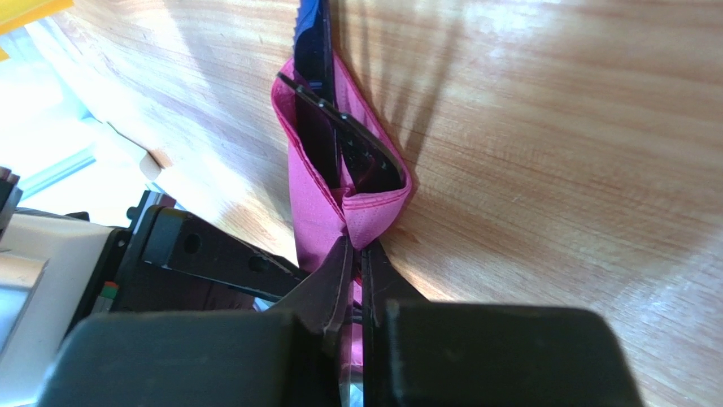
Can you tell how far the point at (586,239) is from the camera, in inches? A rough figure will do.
3 inches
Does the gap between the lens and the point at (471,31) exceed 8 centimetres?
no
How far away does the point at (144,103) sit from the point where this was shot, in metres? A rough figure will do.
0.28 metres
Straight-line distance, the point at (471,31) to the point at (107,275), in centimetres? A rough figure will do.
14 centimetres
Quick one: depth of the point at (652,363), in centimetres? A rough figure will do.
9 centimetres
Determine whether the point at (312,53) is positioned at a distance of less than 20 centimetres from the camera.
yes
